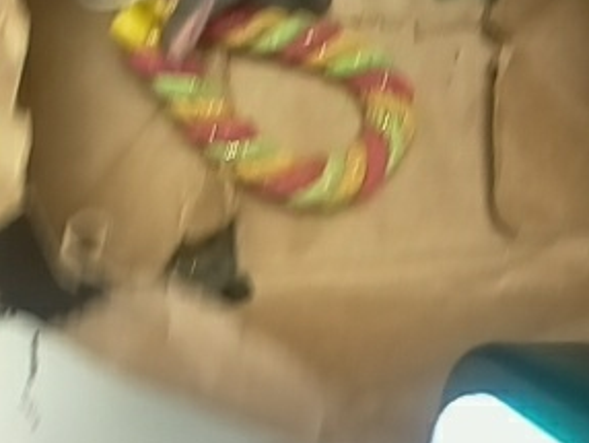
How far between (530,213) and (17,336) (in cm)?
20.1

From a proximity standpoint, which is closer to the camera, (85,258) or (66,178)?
(85,258)

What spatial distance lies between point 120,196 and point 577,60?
0.596 ft

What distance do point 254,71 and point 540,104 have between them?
4.28 inches

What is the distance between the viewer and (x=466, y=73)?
0.270 meters

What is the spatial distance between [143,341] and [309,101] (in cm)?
14.0

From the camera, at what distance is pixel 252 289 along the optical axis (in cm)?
26.0

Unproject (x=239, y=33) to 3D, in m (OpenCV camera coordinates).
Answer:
(-0.018, -0.066, 0.239)

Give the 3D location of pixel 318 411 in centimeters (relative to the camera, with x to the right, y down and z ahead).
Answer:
(0.5, 3.9, 14.5)

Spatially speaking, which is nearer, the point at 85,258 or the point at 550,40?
the point at 85,258

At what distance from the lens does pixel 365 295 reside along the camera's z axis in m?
0.264

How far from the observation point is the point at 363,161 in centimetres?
25.2

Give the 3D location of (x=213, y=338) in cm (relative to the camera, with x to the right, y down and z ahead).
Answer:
(-1.7, 2.5, 14.3)

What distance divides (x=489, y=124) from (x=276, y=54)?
8.6 centimetres

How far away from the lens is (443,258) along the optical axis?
272 mm

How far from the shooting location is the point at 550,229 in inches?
10.75

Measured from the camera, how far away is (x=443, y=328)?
23.3 centimetres

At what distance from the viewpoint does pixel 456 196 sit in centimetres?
27.2

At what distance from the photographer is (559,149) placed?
0.893ft

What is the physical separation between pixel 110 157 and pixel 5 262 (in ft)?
0.378
